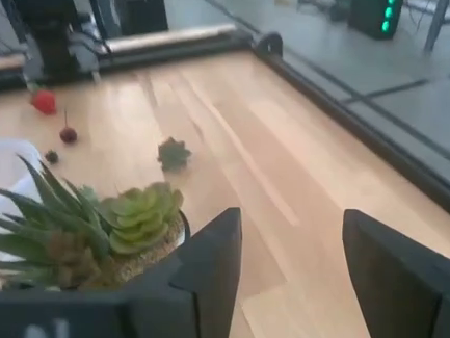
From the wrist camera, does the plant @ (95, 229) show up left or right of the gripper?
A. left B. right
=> A. left
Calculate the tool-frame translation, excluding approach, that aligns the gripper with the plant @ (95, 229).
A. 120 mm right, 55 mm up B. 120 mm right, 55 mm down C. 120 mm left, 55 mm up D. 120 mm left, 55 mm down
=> D. 120 mm left, 55 mm down
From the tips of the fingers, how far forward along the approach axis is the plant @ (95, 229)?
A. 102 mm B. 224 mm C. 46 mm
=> A. 102 mm
